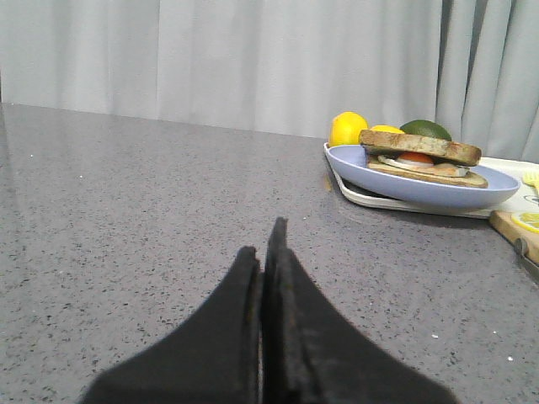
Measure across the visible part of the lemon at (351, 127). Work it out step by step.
Real size: about 5.6 cm
Edge pixels: (331, 129), (367, 126)
Size in pixels = sqrt((367 - 331)^2 + (129 - 126)^2) = 36 px
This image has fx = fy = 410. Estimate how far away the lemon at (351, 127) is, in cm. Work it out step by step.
Distance = focal length * real size / size in pixels = 410 * 5.6 / 36 = 63.8 cm
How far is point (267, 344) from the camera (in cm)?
9.5
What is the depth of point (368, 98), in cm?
76.8
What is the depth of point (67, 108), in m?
0.781
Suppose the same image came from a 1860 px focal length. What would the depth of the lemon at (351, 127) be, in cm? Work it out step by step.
Distance = focal length * real size / size in pixels = 1860 * 5.6 / 36 = 289.3 cm
